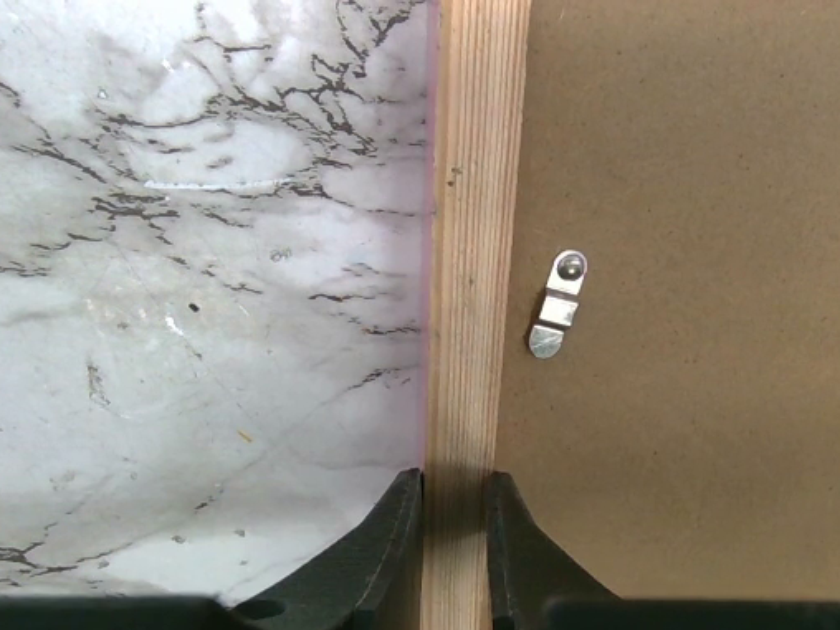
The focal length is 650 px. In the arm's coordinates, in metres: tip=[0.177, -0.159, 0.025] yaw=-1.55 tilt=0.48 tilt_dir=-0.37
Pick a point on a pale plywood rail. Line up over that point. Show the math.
Pale plywood rail: pixel (483, 32)
Going straight down, the gripper lands at: (457, 487)
Offset right in the image: about 0.005 m
Offset up in the image: about 0.091 m
Image right, in the arm's axes = (cos(yaw), sin(yaw)) = (cos(-1.55), sin(-1.55)) = (0.021, -1.000)
Image up, in the arm's axes = (-sin(yaw), cos(yaw)) = (1.000, 0.021)
Move = offset right * image right + offset up * image up = 0.005 * (0.021, -1.000) + 0.091 * (1.000, 0.021) = (0.091, -0.003) m
New position = tip + move = (0.177, -0.159) + (0.091, -0.003) = (0.268, -0.162) m
Distance to move = sqrt(0.091^2 + (-0.003)^2) = 0.091 m
Lined up already (within 0.02 m)? 0.091 >= 0.02, so no
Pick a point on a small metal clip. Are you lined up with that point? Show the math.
Small metal clip: pixel (571, 263)
Going straight down, the gripper lands at: (457, 487)
Offset right in the image: about 0.026 m
Offset up in the image: about 0.049 m
Image right, in the arm's axes = (cos(yaw), sin(yaw)) = (cos(-1.55), sin(-1.55)) = (0.021, -1.000)
Image up, in the arm's axes = (-sin(yaw), cos(yaw)) = (1.000, 0.021)
Move = offset right * image right + offset up * image up = 0.026 * (0.021, -1.000) + 0.049 * (1.000, 0.021) = (0.050, -0.025) m
New position = tip + move = (0.177, -0.159) + (0.050, -0.025) = (0.227, -0.184) m
Distance to move = sqrt(0.050^2 + (-0.025)^2) = 0.056 m
Lined up (within 0.02 m)? 0.056 >= 0.02, so no
